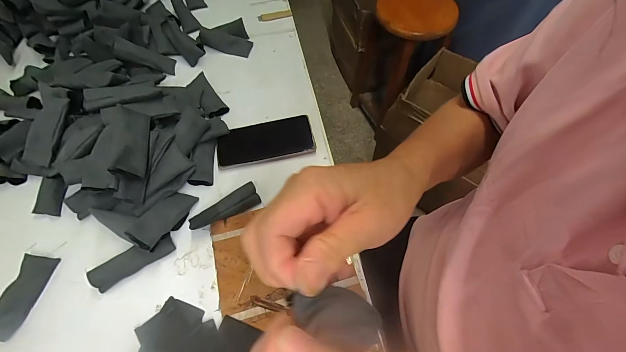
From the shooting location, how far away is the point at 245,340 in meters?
0.35

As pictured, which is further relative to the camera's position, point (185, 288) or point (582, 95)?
point (185, 288)

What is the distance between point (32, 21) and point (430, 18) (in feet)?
3.48

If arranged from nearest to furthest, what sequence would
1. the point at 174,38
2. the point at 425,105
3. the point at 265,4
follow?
the point at 174,38 → the point at 265,4 → the point at 425,105

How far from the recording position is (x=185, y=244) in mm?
427

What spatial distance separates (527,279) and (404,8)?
1.01m

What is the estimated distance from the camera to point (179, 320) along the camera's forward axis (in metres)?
0.37

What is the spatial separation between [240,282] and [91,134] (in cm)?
29.7

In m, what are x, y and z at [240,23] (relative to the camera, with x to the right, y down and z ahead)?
(-0.150, -0.314, 0.609)

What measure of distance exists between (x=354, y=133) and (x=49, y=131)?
117.2 centimetres

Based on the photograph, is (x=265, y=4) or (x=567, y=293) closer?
(x=567, y=293)

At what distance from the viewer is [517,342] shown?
234 millimetres

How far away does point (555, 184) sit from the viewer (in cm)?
20.6

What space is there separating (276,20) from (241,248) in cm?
52.2

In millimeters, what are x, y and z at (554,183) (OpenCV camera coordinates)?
(169, 5, 207)

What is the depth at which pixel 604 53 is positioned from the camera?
0.585ft

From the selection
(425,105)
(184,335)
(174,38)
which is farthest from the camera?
(425,105)

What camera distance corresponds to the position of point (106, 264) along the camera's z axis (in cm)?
39.2

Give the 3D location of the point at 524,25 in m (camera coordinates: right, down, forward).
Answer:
(0.580, -0.414, 0.814)

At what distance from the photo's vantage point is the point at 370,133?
1424mm

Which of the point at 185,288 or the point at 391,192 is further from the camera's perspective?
the point at 185,288

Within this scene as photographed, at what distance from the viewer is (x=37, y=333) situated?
0.38 metres

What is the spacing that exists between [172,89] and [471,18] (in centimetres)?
93.6
